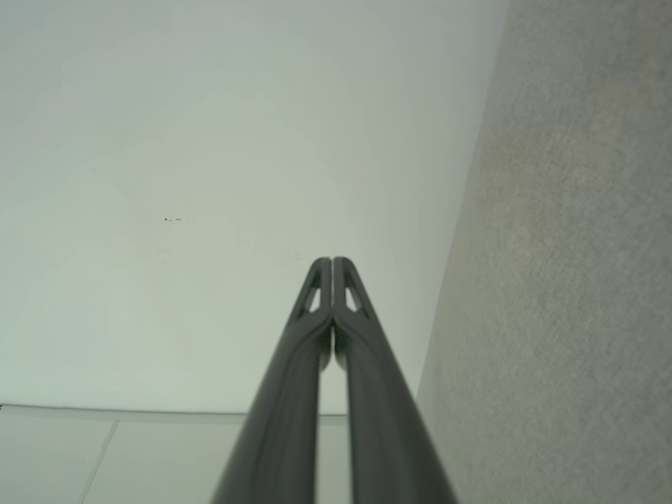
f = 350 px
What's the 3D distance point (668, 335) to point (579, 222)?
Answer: Looks like 7.3 cm.
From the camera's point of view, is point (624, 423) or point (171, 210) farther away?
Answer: Point (171, 210) is further away.
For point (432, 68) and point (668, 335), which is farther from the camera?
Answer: Point (432, 68) is further.
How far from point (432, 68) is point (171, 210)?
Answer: 52.3 cm
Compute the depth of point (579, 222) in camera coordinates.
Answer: Point (579, 222) sits about 19.2 cm away.
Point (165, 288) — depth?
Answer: 74.8 cm.
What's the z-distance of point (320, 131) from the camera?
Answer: Approximately 58.0 cm.
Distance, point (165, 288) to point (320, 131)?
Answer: About 48.2 cm apart.
